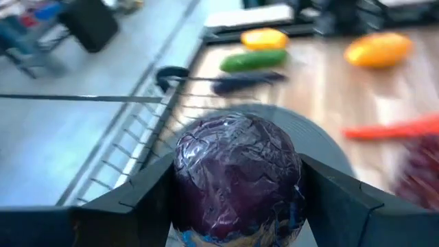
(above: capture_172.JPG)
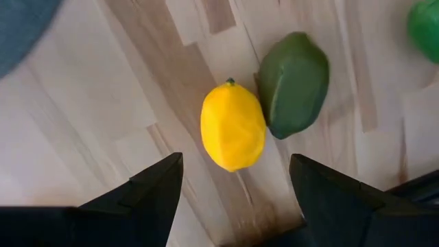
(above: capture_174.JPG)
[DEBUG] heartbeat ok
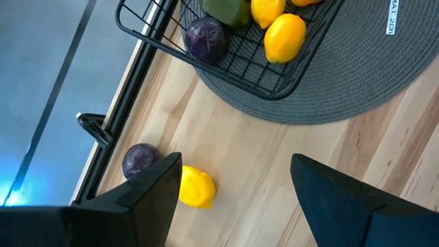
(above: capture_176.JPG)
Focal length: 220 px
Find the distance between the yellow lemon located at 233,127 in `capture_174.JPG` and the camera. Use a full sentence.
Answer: The image puts the yellow lemon located at 233,127 in `capture_174.JPG` at a depth of 0.15m.
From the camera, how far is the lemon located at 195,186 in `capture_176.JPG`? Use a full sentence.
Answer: The lemon located at 195,186 in `capture_176.JPG` is at a depth of 0.30m.
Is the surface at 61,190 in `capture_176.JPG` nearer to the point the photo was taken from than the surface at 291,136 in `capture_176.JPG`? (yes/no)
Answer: no
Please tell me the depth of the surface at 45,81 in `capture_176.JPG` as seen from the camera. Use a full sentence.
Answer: The surface at 45,81 in `capture_176.JPG` sits 1.66m from the camera.
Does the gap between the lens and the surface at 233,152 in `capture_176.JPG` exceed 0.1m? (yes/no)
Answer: yes
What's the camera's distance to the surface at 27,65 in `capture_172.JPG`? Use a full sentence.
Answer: The surface at 27,65 in `capture_172.JPG` is at a depth of 2.99m.
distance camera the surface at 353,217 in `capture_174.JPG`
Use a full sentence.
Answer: The surface at 353,217 in `capture_174.JPG` sits 0.07m from the camera.
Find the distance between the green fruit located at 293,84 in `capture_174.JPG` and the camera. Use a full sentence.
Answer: The depth of the green fruit located at 293,84 in `capture_174.JPG` is 0.15m.
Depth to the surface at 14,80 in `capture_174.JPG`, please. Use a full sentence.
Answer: Seen from the camera, the surface at 14,80 in `capture_174.JPG` lies at a depth of 0.16m.
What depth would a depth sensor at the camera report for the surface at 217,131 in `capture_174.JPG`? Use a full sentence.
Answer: The distance from the camera to the surface at 217,131 in `capture_174.JPG` is 0.15m.
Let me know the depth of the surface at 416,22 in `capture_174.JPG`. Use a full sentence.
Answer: The distance between the camera and the surface at 416,22 in `capture_174.JPG` comes out to 0.17m.
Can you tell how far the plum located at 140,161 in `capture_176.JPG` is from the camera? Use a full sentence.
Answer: Along the camera's viewing axis, the plum located at 140,161 in `capture_176.JPG` is 0.32m out.
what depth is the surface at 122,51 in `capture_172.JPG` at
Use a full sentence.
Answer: The surface at 122,51 in `capture_172.JPG` lies at roughly 2.90m from the camera.
